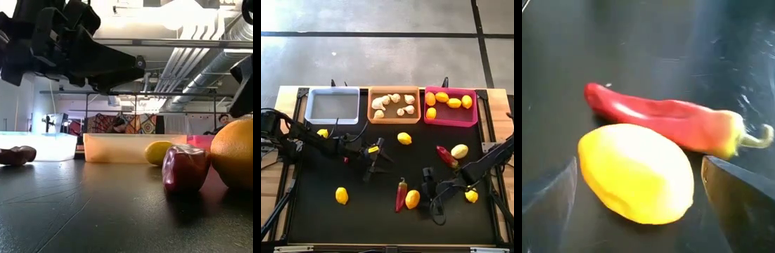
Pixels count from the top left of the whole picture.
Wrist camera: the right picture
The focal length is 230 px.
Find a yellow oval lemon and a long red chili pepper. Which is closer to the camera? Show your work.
Yellow oval lemon: pixel (637, 172), depth ≈ 12.7 cm
Long red chili pepper: pixel (674, 123), depth ≈ 16.0 cm
Comparison: 12.7 < 16.0
Closer to the camera: yellow oval lemon
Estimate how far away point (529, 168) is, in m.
0.185
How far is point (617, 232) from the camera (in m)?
0.159
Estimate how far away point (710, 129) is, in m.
0.155
